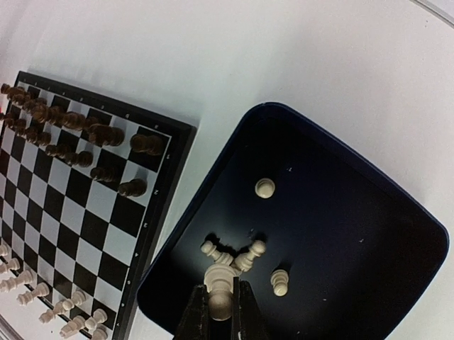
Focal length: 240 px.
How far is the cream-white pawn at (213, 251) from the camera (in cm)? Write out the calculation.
Real size ≈ 2.8 cm
Opposite edges: (202, 244), (230, 263)
Size in pixels = √((230 - 202)² + (263 - 244)²) = 34 px
Depth = focal length × real size / size in pixels = 240 × 2.8 / 34 = 19.8 cm
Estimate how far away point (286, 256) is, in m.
0.20
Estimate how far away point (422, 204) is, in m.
0.17
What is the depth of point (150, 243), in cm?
20.4
